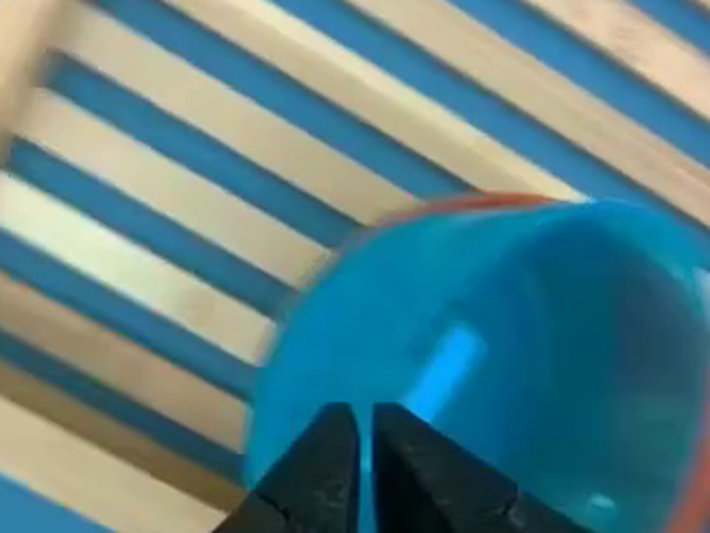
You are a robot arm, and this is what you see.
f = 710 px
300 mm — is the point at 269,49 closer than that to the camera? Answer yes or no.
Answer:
yes
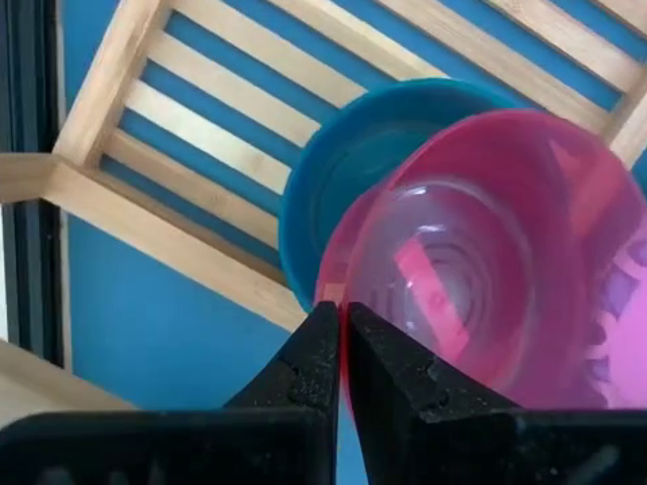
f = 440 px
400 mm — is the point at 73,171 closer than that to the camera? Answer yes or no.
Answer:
yes
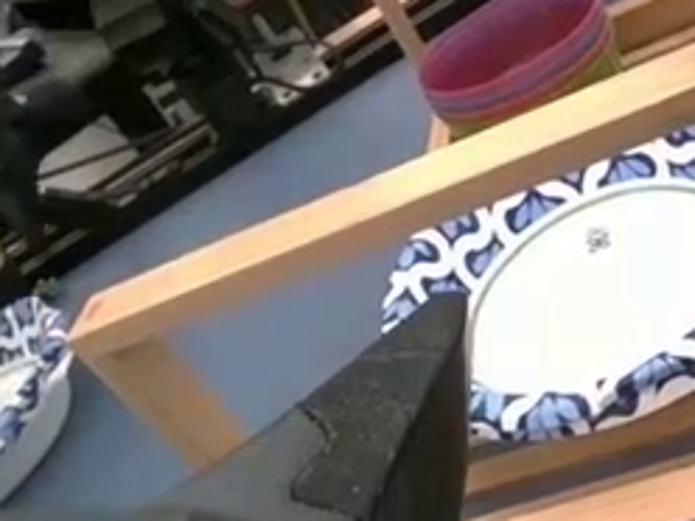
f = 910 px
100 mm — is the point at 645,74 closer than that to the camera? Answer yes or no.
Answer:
no
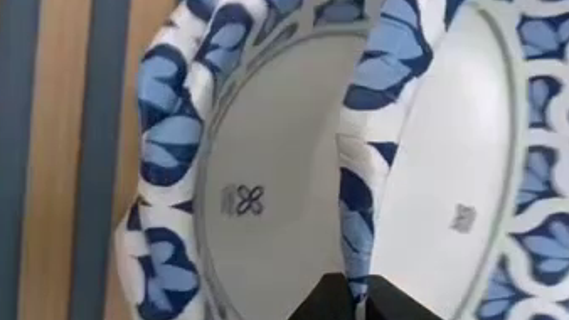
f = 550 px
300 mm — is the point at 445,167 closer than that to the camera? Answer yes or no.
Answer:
yes
